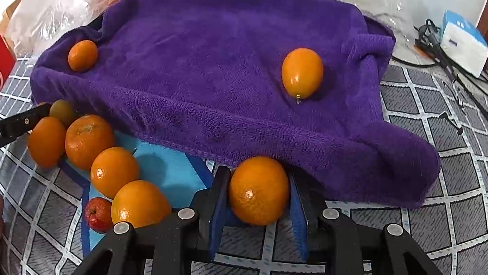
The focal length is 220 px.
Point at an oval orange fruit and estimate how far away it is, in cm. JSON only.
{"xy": [301, 69], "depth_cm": 14.8}
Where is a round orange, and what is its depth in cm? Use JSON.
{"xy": [139, 203], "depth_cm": 9.0}
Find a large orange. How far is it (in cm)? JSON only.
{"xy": [258, 187], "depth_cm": 9.7}
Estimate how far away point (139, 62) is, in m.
0.190
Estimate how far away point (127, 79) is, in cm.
17.5
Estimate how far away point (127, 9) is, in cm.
25.3
